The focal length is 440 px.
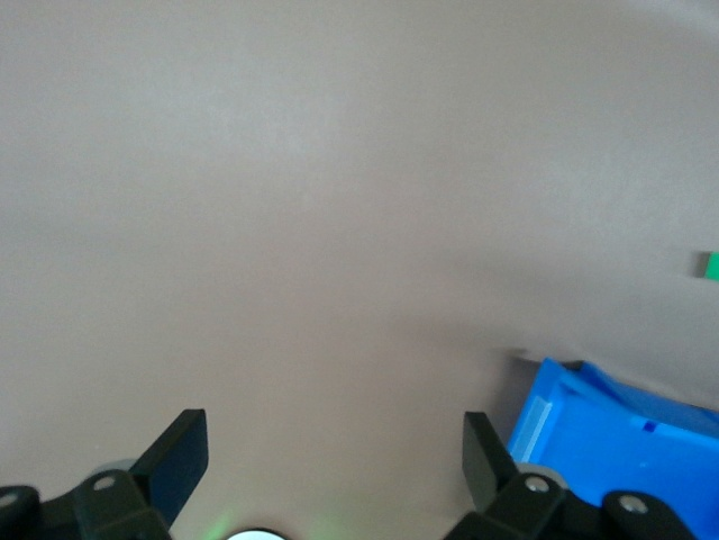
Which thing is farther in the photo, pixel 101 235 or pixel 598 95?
pixel 101 235

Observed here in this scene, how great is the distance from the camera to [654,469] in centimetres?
61.4

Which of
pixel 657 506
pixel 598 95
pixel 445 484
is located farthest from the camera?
pixel 445 484

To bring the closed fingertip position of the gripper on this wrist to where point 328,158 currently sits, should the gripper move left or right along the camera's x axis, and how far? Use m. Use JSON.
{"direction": "left", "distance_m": 0.033}

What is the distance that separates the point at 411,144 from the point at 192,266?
1.089 ft

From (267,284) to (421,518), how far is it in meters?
0.417

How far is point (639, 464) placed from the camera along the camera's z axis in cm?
61.4

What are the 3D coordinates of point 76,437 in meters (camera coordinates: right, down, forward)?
(-0.433, 0.246, 0.654)

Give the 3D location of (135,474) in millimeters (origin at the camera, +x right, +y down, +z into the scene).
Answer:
(-61, 53, 115)

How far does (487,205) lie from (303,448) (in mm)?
428

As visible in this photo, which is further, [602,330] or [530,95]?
[602,330]

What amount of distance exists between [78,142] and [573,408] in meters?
0.759

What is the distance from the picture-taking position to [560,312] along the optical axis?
574mm

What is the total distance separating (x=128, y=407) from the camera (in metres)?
0.639

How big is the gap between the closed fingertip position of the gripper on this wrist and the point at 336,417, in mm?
481

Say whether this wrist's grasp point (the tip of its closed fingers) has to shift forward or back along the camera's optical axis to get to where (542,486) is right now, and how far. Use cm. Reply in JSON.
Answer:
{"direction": "back", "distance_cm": 6.1}

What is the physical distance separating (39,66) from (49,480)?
1.972 feet

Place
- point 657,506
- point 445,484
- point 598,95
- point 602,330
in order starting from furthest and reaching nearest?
point 445,484 → point 602,330 → point 598,95 → point 657,506

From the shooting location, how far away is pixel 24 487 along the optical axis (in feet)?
0.342

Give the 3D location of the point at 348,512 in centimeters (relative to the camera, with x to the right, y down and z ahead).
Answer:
(-2.1, 35.8, 65.3)

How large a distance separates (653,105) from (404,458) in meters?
0.564

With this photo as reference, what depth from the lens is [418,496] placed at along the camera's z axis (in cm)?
64.1

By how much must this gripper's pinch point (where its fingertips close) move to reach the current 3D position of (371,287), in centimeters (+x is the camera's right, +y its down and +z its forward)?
(2.1, -4.5, 41.8)

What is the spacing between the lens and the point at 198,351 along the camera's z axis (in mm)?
615

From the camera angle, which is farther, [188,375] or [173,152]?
[188,375]

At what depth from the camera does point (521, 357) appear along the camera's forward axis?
1.934 ft

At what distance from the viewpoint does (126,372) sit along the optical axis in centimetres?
62.8
